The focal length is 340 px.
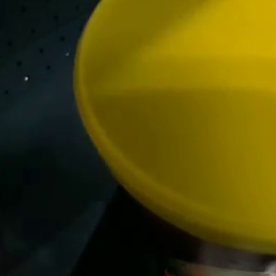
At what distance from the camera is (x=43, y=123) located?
1.202 feet

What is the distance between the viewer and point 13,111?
0.38m

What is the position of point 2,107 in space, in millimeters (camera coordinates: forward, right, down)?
(384, -136, -31)

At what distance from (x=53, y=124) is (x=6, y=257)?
13.1 centimetres

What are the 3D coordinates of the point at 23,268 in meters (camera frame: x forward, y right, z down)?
(0.286, -0.088, 0.103)

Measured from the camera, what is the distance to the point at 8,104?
386 millimetres

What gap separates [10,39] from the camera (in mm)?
349

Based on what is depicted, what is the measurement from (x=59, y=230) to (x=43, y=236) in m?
0.01

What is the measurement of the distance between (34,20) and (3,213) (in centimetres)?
18.2

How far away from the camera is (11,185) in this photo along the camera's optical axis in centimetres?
33.1

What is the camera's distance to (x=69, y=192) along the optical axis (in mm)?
318

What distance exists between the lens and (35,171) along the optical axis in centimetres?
33.5

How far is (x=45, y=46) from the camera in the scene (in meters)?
0.38

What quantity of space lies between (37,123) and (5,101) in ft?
0.15

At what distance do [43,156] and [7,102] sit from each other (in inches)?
3.20

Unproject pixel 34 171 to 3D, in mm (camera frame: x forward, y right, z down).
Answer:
(335, -92, 32)

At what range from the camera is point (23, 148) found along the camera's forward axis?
35.2 cm

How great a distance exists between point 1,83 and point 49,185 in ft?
0.40
